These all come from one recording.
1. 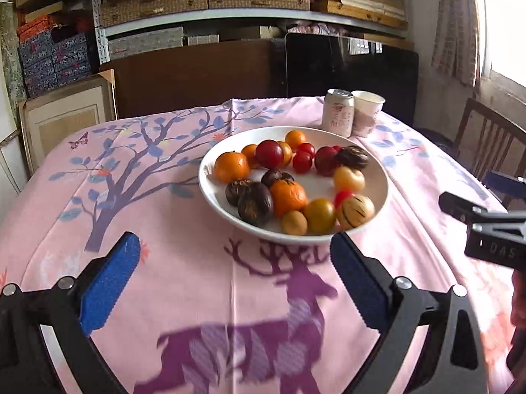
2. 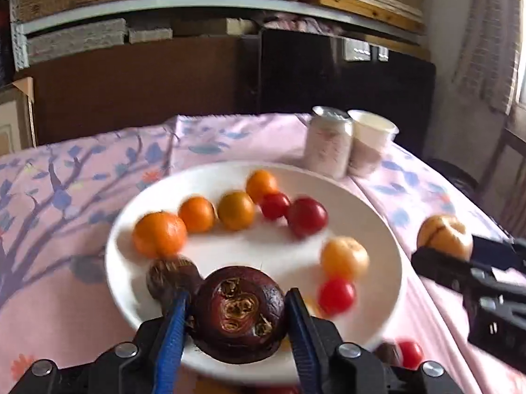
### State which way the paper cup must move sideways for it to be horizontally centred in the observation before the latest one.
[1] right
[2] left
2

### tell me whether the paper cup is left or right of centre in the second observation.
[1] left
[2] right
2

